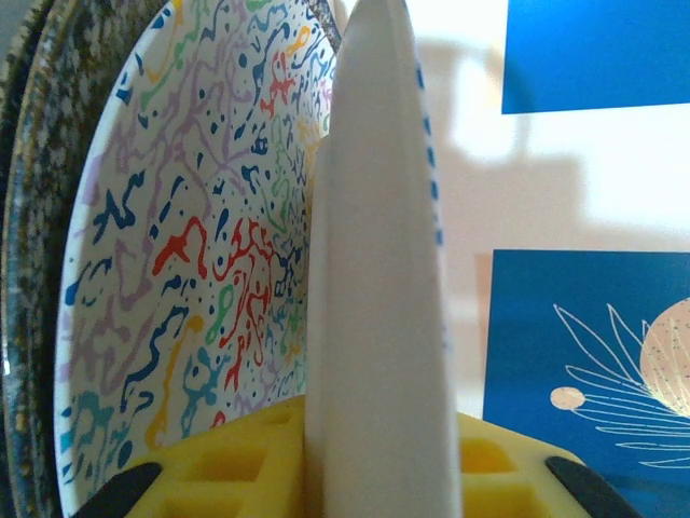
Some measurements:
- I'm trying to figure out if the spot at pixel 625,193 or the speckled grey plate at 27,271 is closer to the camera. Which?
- the speckled grey plate at 27,271
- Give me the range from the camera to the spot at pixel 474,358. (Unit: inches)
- 18.4 inches
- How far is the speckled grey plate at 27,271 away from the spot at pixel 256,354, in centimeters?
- 9.9 centimeters
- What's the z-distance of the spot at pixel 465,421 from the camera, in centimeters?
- 7.6 centimeters
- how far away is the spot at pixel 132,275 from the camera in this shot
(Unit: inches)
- 3.5 inches
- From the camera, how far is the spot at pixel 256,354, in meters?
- 0.156 meters
